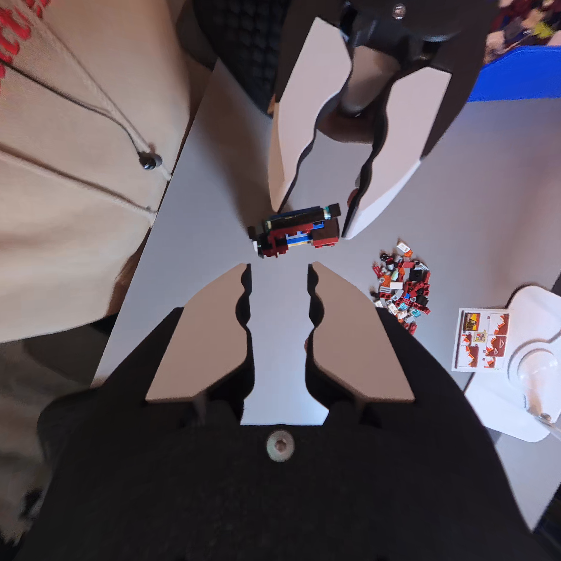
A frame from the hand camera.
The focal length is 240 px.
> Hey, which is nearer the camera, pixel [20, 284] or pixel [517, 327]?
Pixel [20, 284]
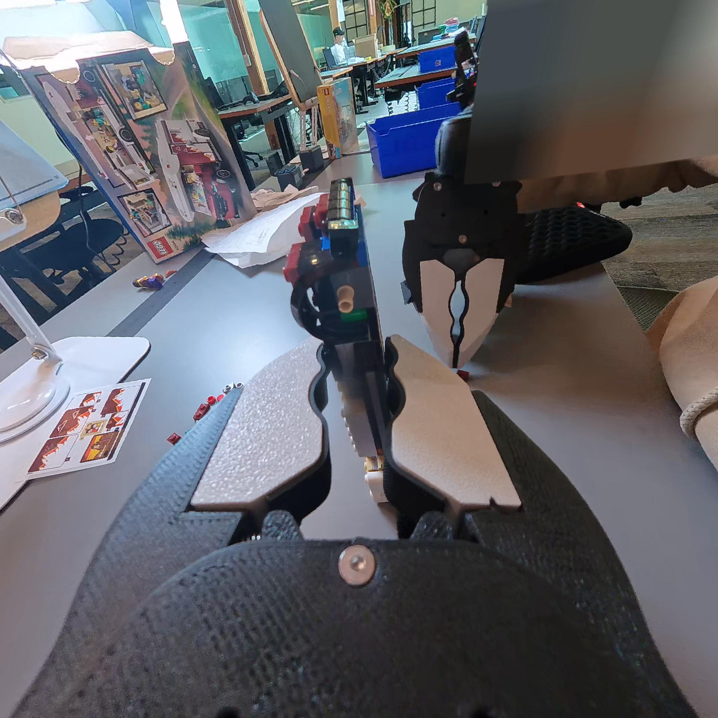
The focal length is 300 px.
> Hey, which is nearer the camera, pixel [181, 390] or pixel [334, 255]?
Pixel [334, 255]
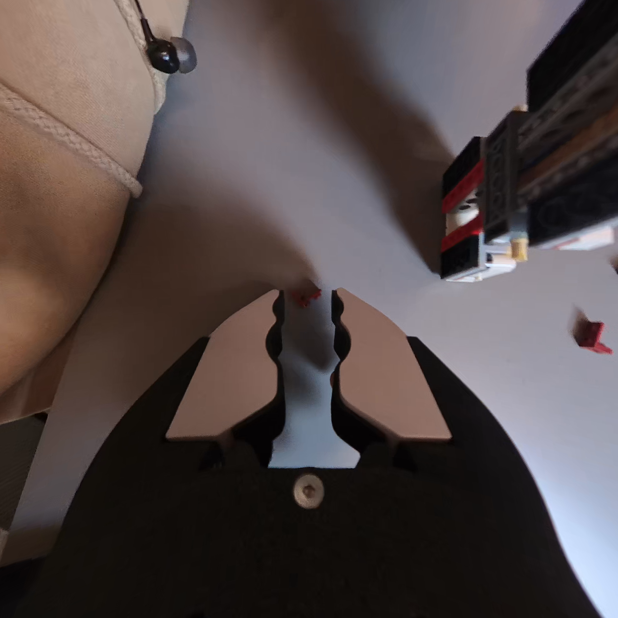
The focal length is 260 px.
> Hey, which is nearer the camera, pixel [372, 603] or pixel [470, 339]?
Pixel [372, 603]
